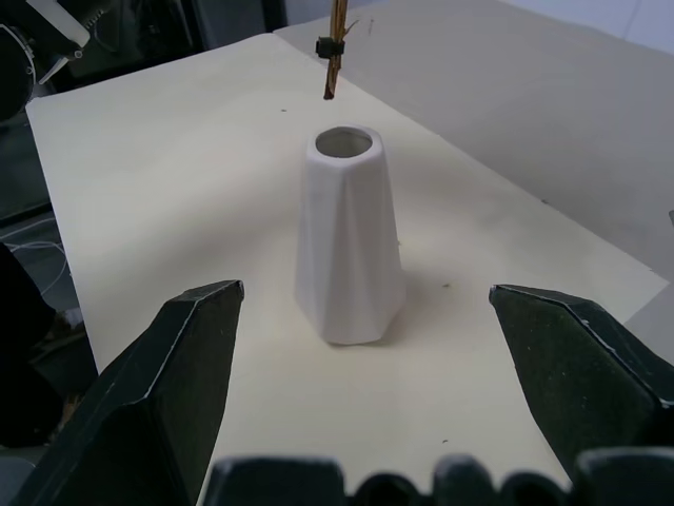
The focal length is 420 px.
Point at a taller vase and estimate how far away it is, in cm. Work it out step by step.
Pixel: (350, 285)
Edge pixels: (299, 235), (396, 235)
Span in the image = 396 − 299 = 97 px
Actual span ≈ 5.9 cm
Distance from the camera = focal length × actual span / span in the image = 420 × 5.9 / 97 = 25.5 cm
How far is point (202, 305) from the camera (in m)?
0.08
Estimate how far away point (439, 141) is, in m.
0.47
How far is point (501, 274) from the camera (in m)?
0.33
